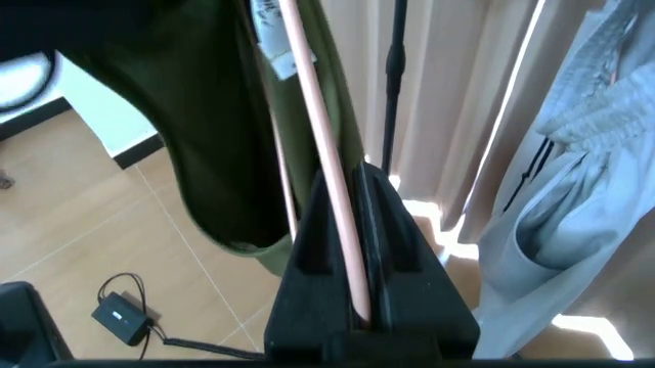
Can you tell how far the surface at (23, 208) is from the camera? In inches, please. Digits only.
62.2
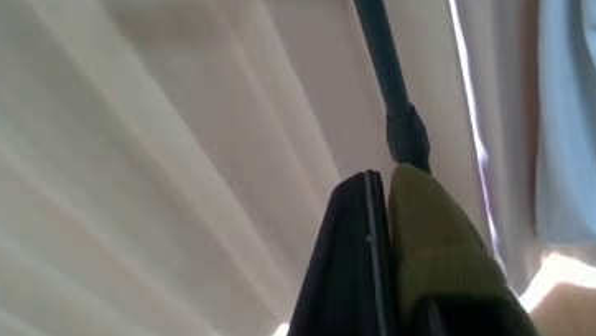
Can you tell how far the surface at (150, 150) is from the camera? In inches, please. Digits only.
33.8
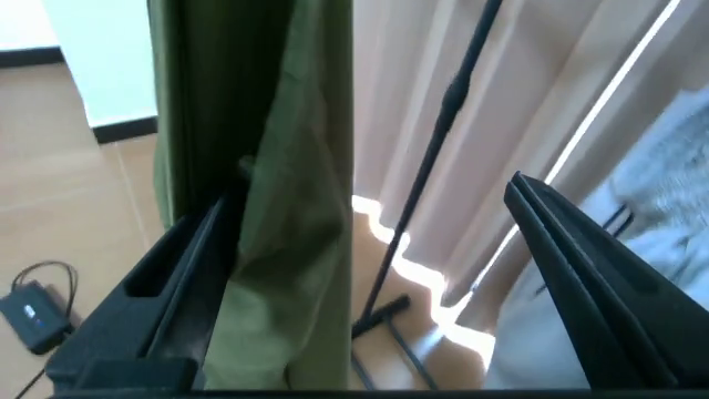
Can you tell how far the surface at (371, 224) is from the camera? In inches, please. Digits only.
55.5
